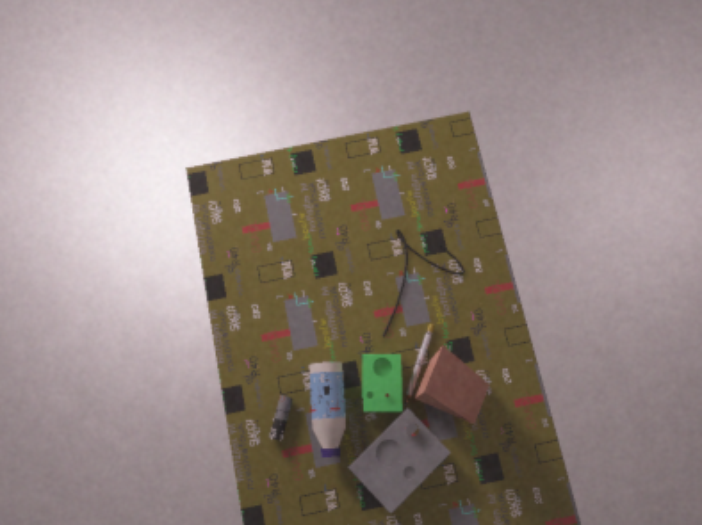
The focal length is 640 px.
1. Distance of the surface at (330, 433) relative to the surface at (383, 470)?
10.1 centimetres
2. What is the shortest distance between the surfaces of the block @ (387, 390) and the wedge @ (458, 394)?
2.3 centimetres
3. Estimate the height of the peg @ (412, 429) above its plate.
1.2 centimetres
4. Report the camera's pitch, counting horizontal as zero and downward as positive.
75°
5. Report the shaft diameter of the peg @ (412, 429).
2.1 centimetres
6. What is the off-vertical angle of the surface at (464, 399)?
30°
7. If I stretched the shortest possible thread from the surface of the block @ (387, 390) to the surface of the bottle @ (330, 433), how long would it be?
2.9 centimetres
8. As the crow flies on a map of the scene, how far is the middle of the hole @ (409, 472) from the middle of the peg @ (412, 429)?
6.6 centimetres
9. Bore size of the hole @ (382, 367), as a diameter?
3.1 centimetres
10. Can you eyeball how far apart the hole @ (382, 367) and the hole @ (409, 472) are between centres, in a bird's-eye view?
16.9 centimetres
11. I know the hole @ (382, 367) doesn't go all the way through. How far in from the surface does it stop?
0.9 centimetres
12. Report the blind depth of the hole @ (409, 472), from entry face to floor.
0.4 centimetres
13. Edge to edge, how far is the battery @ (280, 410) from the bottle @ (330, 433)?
3.3 centimetres
